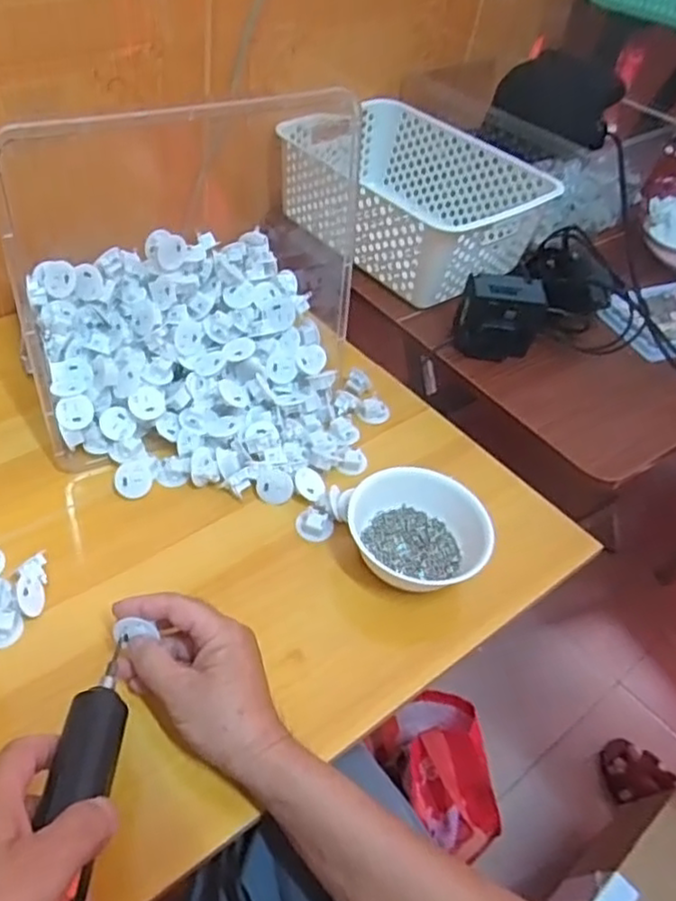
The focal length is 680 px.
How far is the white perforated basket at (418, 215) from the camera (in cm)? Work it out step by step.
Edges: (284, 121), (510, 270)
Actual span ≈ 33.6 cm
Span in the image = √((510 − 284)² + (270 − 121)²) = 271 px
Distance = focal length × actual span ÷ span in the image = 680 × 33.6 ÷ 271 = 84.3 cm
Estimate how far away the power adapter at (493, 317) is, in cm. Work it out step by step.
Edges: (454, 317), (546, 317)
Actual span ≈ 9.9 cm
Span in the image = 546 − 454 = 92 px
Distance = focal length × actual span ÷ span in the image = 680 × 9.9 ÷ 92 = 73.2 cm
